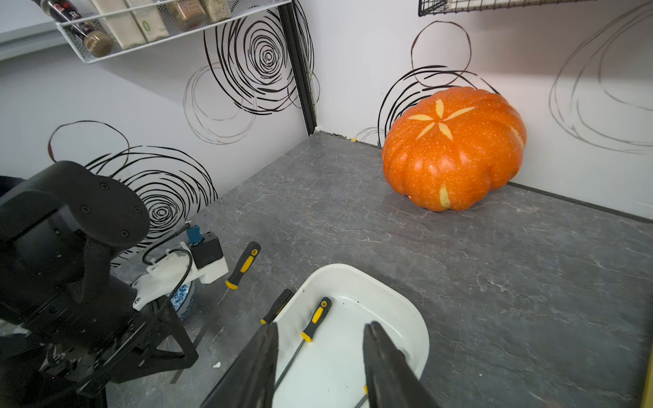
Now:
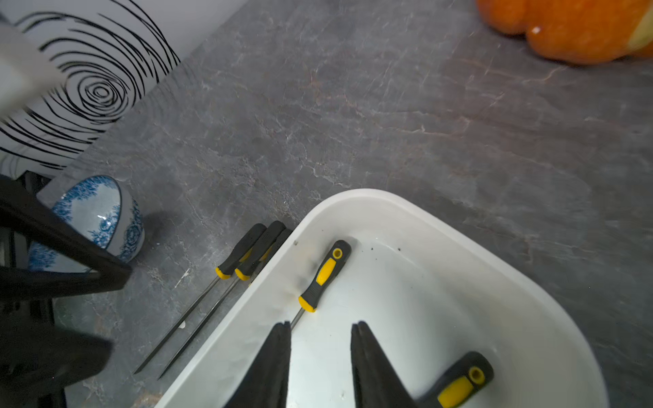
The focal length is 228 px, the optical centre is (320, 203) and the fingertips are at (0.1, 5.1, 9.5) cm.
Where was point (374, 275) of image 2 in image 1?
[345, 318]
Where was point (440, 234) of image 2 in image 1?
[379, 288]
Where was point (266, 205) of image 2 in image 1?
[279, 283]
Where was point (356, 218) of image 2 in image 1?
[334, 282]
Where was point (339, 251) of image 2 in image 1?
[325, 302]
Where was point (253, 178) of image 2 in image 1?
[270, 266]
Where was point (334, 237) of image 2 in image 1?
[322, 295]
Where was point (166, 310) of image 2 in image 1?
[205, 356]
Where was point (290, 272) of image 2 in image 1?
[297, 314]
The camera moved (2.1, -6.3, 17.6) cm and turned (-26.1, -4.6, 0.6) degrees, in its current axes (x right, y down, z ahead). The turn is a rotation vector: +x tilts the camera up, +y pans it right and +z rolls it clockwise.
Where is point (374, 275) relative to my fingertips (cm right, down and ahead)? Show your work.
In image 1: (345, 318)
Lens distortion: small, but non-square pixels can throw off triangulation
Estimated depth ~ 19.2 cm
Right of the camera ~ 4.6 cm
Down from the camera ~ 5.7 cm
Offset = (right, down, depth) - fingertips = (4.6, 5.7, 19.2) - (0.1, 5.1, 9.5) = (4.5, 0.6, 9.7) cm
Would the fingertips close on that exact spot? no
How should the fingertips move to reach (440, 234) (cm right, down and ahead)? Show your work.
In image 1: (379, 288)
Lens distortion: small, but non-square pixels can throw off triangulation
Estimated depth ~ 13.8 cm
Right of the camera = (x - centre x) * depth / focal length = (440 - 320) * 13.8 / 228 = 7.3 cm
Down from the camera = (y - centre y) * depth / focal length = (234 - 203) * 13.8 / 228 = 1.9 cm
Offset = (right, down, depth) - fingertips = (7.3, 1.9, 13.8) - (0.1, 5.1, 9.5) = (7.2, -3.2, 4.3) cm
Would the fingertips close on that exact spot? no
